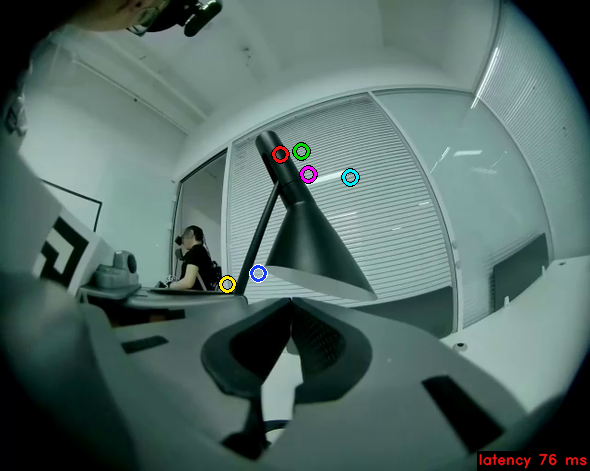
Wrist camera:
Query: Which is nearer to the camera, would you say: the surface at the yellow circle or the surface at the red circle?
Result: the surface at the red circle
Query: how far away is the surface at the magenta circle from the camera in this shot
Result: 74.7 centimetres
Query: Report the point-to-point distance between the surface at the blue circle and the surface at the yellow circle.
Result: 24.0 centimetres
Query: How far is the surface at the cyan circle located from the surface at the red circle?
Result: 57.6 centimetres
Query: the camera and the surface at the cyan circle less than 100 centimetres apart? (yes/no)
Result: yes
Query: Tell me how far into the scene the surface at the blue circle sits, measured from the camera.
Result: 74.4 centimetres
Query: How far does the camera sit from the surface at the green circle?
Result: 79.4 centimetres
